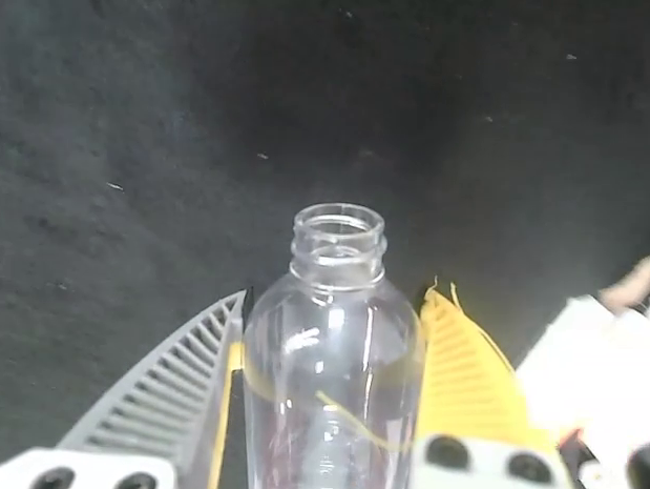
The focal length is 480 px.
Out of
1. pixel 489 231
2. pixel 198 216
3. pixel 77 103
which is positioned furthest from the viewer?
pixel 489 231

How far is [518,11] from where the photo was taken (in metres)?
0.143

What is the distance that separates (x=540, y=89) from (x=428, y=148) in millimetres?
40

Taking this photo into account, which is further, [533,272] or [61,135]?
[533,272]

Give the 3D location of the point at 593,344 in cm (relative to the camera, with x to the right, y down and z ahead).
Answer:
(11.9, 4.4, 21.6)

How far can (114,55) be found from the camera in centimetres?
12.5

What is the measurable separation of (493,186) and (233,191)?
0.092 meters

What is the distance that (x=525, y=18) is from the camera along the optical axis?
0.475 feet

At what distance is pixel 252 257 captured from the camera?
0.544 feet

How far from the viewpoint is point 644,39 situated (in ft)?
0.513

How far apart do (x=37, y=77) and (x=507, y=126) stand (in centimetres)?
14.2

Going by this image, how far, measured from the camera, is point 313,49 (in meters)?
0.135

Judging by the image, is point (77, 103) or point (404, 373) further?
point (77, 103)

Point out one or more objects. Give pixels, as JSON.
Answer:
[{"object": "clear bottle", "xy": [330, 360]}]

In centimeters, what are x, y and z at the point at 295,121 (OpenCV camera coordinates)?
(-0.9, -3.7, 14.5)

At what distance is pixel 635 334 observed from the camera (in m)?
0.209

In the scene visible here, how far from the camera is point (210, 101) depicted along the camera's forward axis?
13.6 cm

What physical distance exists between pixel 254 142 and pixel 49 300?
0.087 metres
